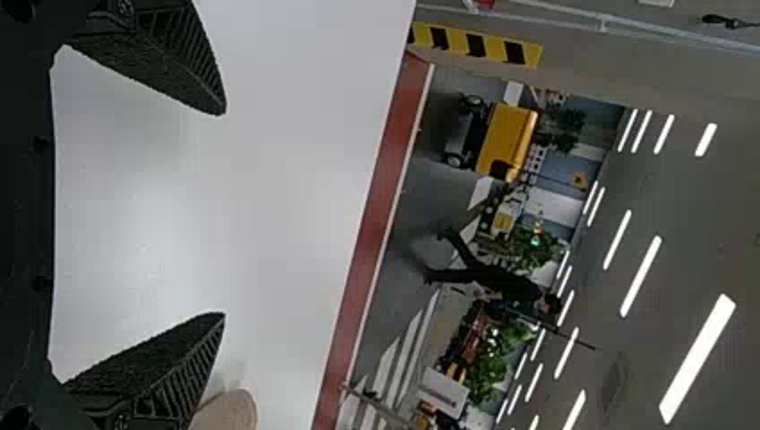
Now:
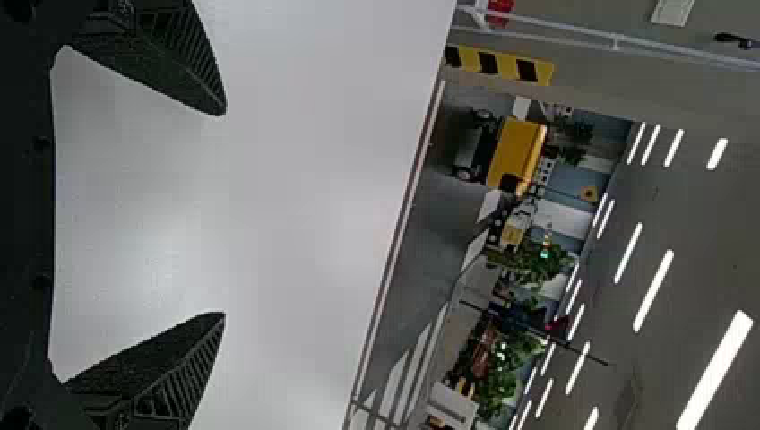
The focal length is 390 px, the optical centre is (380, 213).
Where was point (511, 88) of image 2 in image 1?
[499, 72]
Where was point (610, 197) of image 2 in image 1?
[601, 185]
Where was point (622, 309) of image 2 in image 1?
[610, 295]
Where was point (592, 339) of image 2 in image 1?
[580, 325]
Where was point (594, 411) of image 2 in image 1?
[581, 394]
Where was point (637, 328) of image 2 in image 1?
[624, 313]
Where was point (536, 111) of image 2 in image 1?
[528, 98]
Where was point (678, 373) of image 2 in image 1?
[663, 356]
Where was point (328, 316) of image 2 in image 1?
[290, 289]
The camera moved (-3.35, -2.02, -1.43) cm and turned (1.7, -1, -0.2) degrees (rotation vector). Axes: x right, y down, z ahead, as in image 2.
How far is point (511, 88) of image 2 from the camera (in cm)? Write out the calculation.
Same point in image 1: (499, 72)
Lens distortion: small
Without the rotation = (499, 72) rotated by (-1.7, 1, 0.2) degrees = (506, 85)
Shift in x = 506 − 511 = -5 px, too small to triangulate
Depth ≈ 236.6 cm
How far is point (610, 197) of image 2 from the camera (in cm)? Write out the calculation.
Same point in image 1: (601, 185)
Lens distortion: small
Without the rotation = (601, 185) rotated by (-1.7, 1, 0.2) degrees = (610, 197)
Shift in x = 610 − 610 = 0 px, too small to triangulate
Depth ≈ 1003.0 cm
